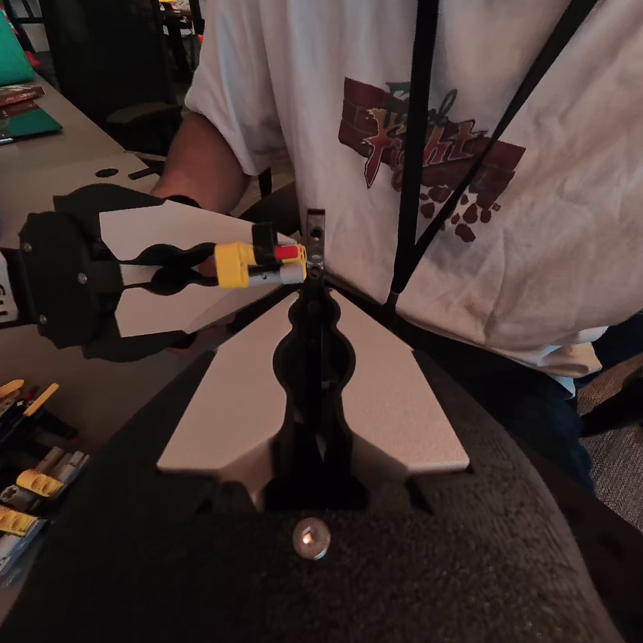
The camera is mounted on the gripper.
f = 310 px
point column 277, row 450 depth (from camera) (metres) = 0.07
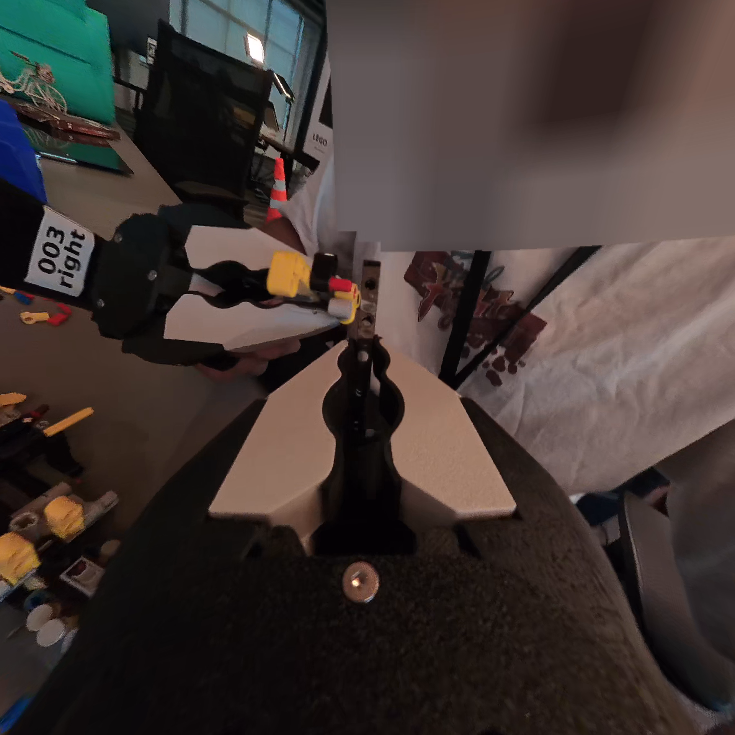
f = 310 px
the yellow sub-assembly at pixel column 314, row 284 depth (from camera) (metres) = 0.12
